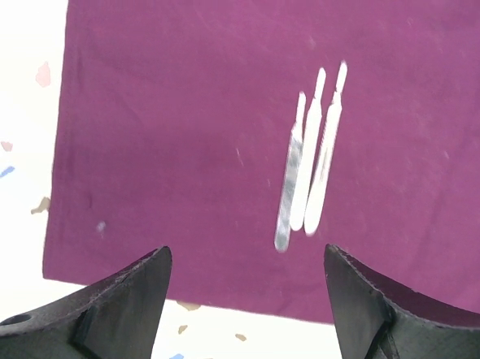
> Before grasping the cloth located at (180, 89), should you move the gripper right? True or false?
false
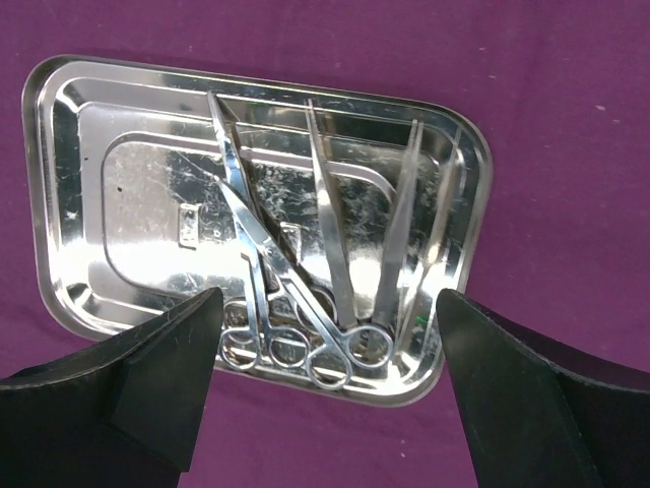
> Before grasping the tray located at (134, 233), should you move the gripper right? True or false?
false
